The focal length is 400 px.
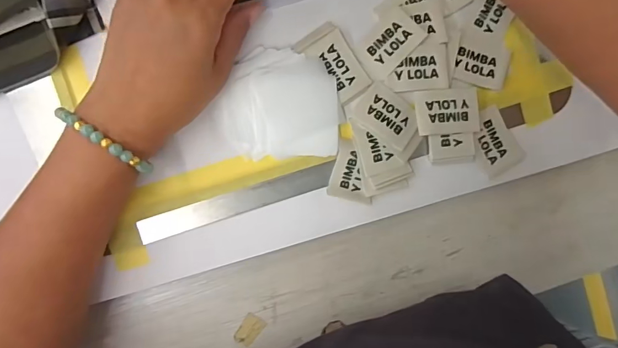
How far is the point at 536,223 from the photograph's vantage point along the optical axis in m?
0.336

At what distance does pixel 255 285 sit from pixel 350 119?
15.3cm

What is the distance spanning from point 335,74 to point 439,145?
0.096m

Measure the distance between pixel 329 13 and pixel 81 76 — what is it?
189 mm

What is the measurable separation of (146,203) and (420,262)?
8.76 inches

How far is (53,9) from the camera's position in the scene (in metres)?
0.270

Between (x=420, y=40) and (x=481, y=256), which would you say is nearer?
(x=420, y=40)

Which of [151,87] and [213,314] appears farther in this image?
[213,314]

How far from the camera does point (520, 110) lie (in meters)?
0.315

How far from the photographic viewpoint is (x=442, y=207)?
12.85 inches

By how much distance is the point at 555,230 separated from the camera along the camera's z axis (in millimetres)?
339

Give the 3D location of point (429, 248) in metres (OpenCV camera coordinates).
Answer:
(0.101, 0.063, 0.333)

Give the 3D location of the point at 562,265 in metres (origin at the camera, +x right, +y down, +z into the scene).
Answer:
(0.217, 0.079, 0.339)

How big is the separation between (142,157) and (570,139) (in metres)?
0.332

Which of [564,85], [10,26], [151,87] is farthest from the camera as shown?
[564,85]

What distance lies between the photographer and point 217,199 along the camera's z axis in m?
0.299

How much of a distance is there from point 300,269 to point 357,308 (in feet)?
0.191

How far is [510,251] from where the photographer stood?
1.100 ft

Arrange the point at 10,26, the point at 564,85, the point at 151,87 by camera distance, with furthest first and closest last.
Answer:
the point at 564,85
the point at 10,26
the point at 151,87

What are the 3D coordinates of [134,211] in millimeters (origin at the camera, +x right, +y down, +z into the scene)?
(-127, 28, 288)

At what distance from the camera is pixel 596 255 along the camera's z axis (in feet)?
1.129

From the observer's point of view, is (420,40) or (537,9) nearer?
(537,9)

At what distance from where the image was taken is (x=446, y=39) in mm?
303
